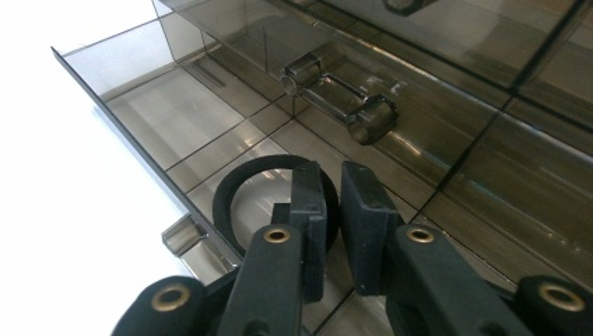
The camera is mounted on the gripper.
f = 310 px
In this image, the depth of pixel 186,185 is roughly 12.5 cm.
The depth of pixel 484,188 is 7.8 cm.
From the viewpoint of this photo, pixel 91,228 is 11.5 cm away.
Measured point to point, pixel 80,296 and pixel 379,14 are 12.4 cm apart.
